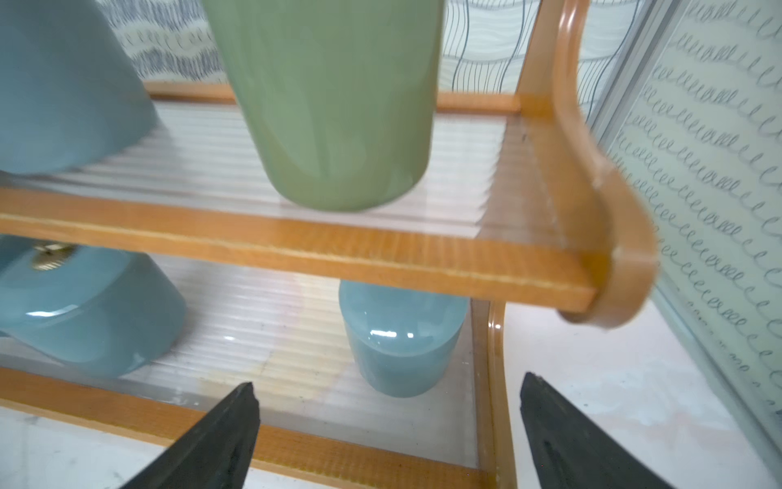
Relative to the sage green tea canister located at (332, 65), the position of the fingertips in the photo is lower.
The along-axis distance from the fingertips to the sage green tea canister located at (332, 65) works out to 0.8 inches.
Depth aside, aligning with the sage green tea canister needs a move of 0.6 inches to the left and 3.7 inches up.
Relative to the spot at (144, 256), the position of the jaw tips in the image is lower.
